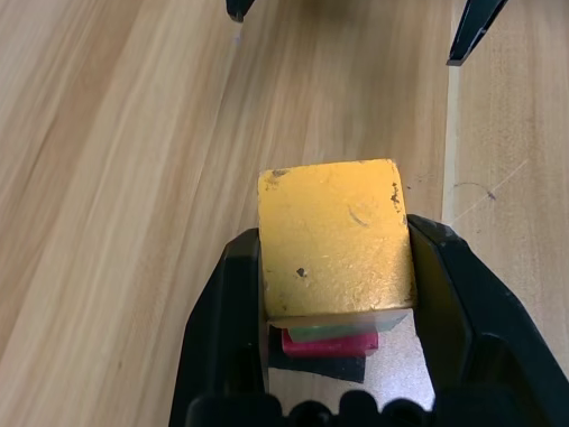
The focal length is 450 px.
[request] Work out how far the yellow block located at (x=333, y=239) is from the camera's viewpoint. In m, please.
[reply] 0.117 metres
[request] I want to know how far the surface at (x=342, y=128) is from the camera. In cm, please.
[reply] 26.0 centimetres
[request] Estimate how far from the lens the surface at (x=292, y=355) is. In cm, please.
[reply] 20.7 centimetres
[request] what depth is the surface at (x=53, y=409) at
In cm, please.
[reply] 21.1 centimetres
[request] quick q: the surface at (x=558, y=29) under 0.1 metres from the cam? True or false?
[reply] false
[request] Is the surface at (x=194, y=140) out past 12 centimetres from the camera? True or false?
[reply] true
